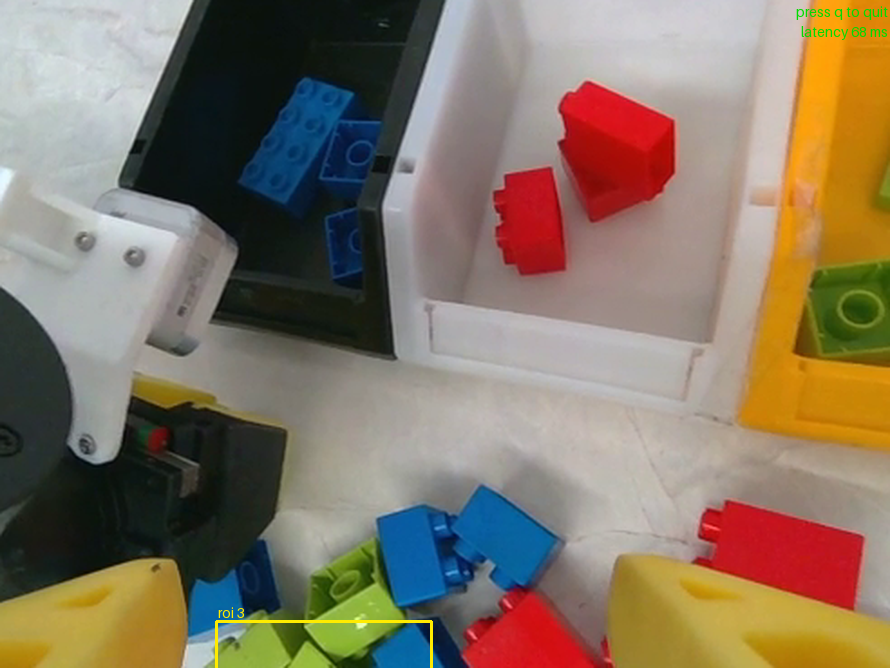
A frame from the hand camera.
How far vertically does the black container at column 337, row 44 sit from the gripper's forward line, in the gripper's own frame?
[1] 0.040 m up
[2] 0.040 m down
1
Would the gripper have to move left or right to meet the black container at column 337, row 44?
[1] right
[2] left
2
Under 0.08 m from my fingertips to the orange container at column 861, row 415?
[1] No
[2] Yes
1
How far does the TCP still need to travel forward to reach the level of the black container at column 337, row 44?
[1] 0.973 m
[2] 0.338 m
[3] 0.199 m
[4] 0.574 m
2
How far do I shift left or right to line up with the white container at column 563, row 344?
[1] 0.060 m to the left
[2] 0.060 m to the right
2
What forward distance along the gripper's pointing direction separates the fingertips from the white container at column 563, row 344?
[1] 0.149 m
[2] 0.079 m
1
